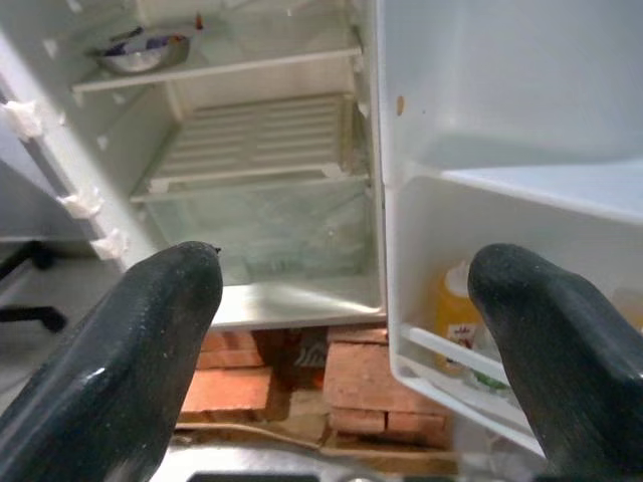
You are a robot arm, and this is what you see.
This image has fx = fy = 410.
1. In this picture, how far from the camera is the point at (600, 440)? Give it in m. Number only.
0.062
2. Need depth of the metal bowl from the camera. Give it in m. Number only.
0.500
